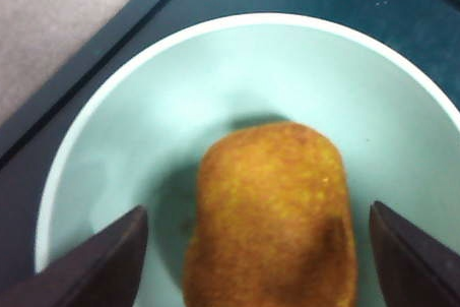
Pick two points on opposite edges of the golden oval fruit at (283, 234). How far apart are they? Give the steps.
True size ≈ 5.0 cm
Edge pixels: (192, 234), (353, 234)
Size in pixels = 353 - 192 = 161 px
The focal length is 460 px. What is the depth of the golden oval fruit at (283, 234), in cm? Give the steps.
Distance = focal length · true size / size in pixels = 460 · 5.0 / 161 = 14.3 cm
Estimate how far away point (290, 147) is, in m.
0.14
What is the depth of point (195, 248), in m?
0.14
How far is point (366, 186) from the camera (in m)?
0.17
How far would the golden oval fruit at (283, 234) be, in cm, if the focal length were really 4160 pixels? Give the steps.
Distance = focal length · true size / size in pixels = 4160 · 5.0 / 161 = 129.2 cm
